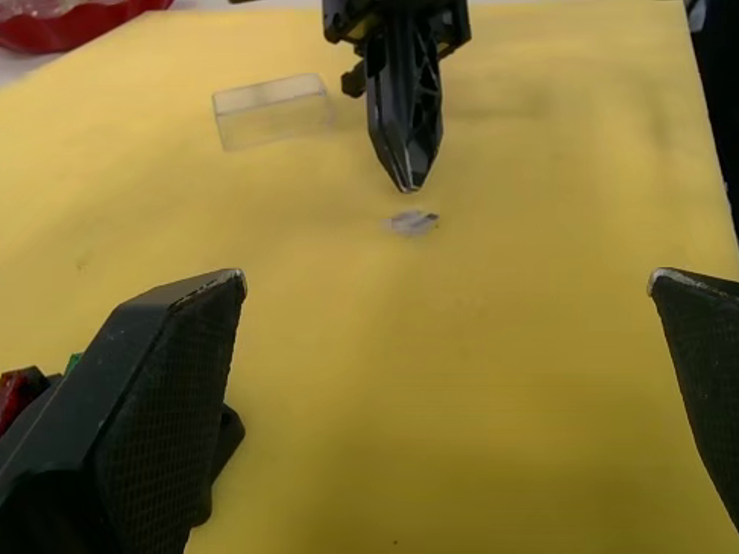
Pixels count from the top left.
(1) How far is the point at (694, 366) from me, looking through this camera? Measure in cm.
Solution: 8.8 centimeters.
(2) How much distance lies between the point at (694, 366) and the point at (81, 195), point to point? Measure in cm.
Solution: 30.8 centimeters.
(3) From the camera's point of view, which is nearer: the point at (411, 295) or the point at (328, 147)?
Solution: The point at (411, 295).
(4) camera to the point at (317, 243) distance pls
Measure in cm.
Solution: 24.7 centimeters.
